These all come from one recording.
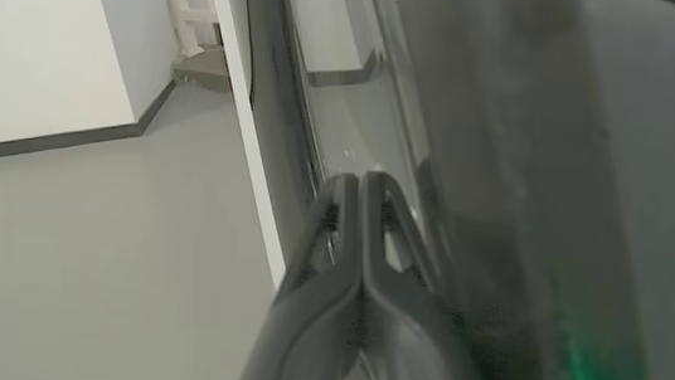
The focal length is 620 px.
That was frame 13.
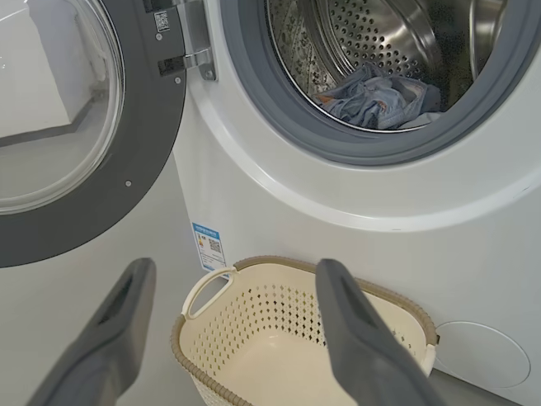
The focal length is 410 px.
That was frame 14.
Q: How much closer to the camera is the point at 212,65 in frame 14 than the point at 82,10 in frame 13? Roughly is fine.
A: 1.0 meters
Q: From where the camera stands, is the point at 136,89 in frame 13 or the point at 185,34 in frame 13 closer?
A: the point at 136,89 in frame 13
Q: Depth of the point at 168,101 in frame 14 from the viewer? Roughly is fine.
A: 0.5 meters
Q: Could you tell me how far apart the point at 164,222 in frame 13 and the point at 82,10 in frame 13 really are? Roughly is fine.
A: 0.7 meters
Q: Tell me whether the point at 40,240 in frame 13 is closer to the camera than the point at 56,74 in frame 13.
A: yep
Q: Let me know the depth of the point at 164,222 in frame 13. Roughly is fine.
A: 1.2 meters
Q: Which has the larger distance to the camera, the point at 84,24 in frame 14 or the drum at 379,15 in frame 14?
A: the drum at 379,15 in frame 14
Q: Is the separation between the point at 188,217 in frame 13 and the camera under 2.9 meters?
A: yep
